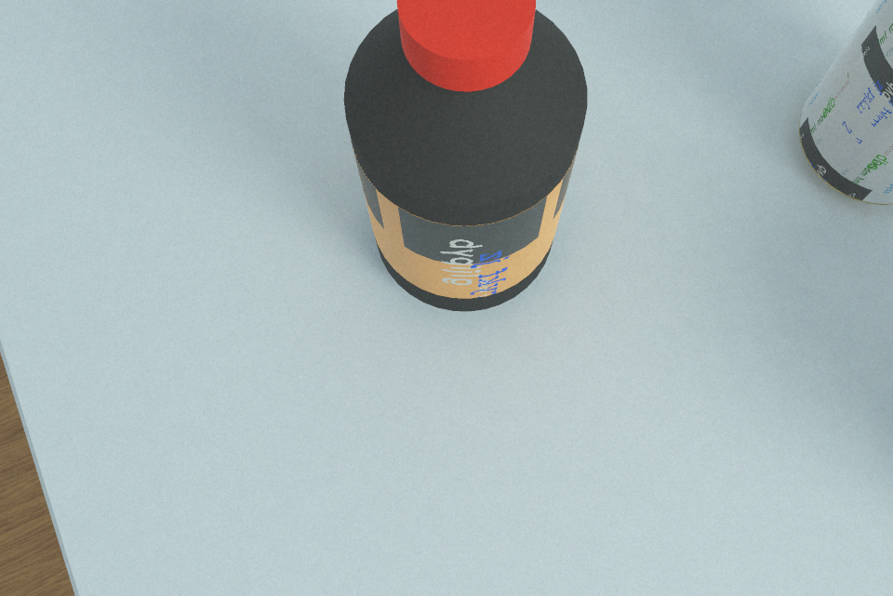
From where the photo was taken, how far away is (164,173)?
32.9 centimetres

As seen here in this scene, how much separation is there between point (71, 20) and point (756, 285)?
0.890 ft

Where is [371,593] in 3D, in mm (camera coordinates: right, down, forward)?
(-23, 92, 285)

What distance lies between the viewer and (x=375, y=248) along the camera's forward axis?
31.9 centimetres

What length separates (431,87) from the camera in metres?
0.209

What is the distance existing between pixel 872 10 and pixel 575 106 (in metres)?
0.111

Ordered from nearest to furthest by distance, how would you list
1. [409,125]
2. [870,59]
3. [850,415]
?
[409,125]
[870,59]
[850,415]

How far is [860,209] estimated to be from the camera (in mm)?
321

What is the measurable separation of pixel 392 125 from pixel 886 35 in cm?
14.7

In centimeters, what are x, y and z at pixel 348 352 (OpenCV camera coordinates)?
(-3.3, 1.8, 30.8)

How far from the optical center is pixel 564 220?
32.1cm

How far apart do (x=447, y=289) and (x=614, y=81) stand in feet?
0.359

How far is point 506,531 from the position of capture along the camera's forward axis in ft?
0.951

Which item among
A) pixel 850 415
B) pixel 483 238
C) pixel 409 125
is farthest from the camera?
pixel 850 415

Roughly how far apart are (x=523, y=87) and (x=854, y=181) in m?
0.154

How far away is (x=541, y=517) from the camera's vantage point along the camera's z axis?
29.1 centimetres

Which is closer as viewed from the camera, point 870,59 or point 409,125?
point 409,125

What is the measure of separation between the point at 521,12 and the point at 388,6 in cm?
16.5

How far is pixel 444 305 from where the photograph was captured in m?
0.308

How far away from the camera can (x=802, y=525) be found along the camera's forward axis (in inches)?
11.38

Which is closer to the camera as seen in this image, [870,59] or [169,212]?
[870,59]

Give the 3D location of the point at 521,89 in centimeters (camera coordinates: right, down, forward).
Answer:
(1.7, -4.8, 21.2)

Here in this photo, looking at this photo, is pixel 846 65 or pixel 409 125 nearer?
pixel 409 125
